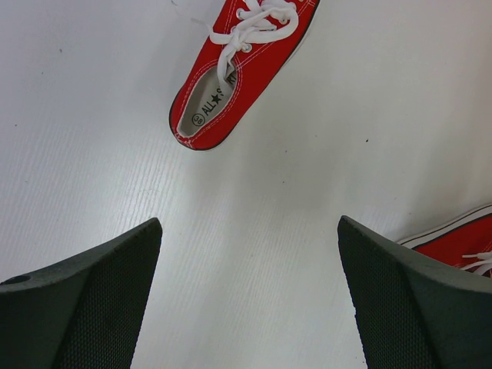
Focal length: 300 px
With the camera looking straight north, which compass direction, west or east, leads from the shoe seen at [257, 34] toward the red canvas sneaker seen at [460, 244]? East
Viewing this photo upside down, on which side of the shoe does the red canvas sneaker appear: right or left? Left
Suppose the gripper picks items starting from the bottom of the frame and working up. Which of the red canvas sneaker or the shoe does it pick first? The red canvas sneaker
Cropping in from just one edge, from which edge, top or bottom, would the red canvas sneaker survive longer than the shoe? Top
